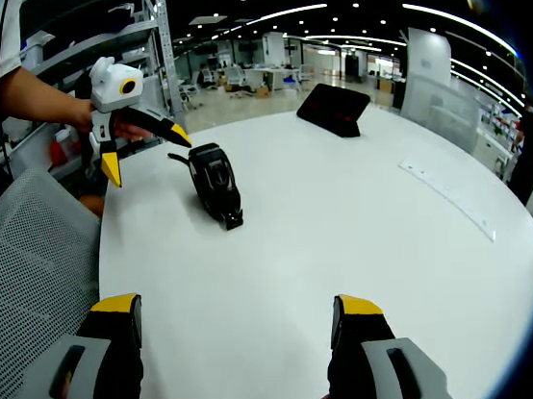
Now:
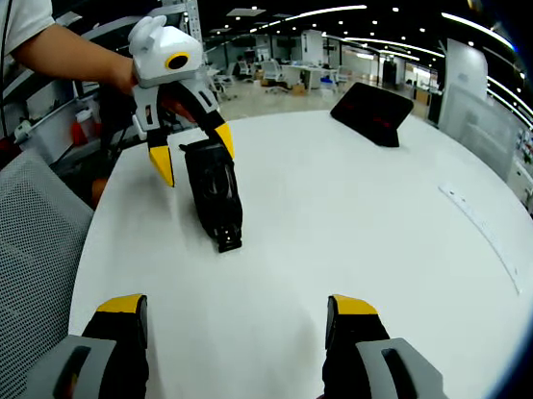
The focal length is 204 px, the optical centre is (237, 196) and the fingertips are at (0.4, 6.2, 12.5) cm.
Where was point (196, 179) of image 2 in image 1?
[204, 174]
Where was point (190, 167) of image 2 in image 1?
[198, 166]
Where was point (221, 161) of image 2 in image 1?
[221, 159]
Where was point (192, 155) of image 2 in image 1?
[195, 158]
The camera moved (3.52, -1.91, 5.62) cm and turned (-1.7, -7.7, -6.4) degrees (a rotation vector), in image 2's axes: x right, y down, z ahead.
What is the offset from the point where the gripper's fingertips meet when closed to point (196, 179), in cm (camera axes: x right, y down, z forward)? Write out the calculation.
In image 1: (204, 174)
Lens distortion: small
Corrected for the turn = (204, 174) rotated by (1.7, 7.7, 6.4) degrees = (235, 166)
Disparity in x = 235 - 196 = 39 px
Pixels from centre = 235 - 237 = -2 px
Depth = (focal length · move right - pixels from centre · move ahead) / disparity = (204 · 3.52 - (-2) · 5.62) / 39 = (718.08 - (-11.24)) / 39 = 729.32 / 39 = 18.7 cm
Right of the camera = (x - centre x) · depth / focal length = (196 - 237) · 18.7 / 204 = -3.8 cm
Down from the camera = (y - centre y) · depth / focal length = (179 - 196) · 18.7 / 204 = -1.6 cm
Offset = (right, down, depth) - fingertips = (-3.8, -1.6, 18.7) - (0.4, 6.2, 12.5) = (-4.2, -7.8, 6.2) cm
Between the fingers? no
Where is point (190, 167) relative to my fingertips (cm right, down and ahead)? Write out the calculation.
In image 1: (198, 166)
Lens distortion: small
Corrected for the turn = (198, 166) rotated by (1.7, 7.7, 6.4) degrees = (230, 158)
Disparity in x = 230 - 190 = 40 px
Pixels from centre = 230 - 237 = -7 px
Depth = (focal length · move right - pixels from centre · move ahead) / disparity = (204 · 3.52 - (-7) · 5.62) / 40 = (718.08 - (-39.34)) / 40 = 757.42 / 40 = 18.9 cm
Right of the camera = (x - centre x) · depth / focal length = (190 - 237) · 18.9 / 204 = -4.4 cm
Down from the camera = (y - centre y) · depth / focal length = (167 - 196) · 18.9 / 204 = -2.7 cm
Offset = (right, down, depth) - fingertips = (-4.4, -2.7, 18.9) - (0.4, 6.2, 12.5) = (-4.8, -8.9, 6.4) cm
Between the fingers? no
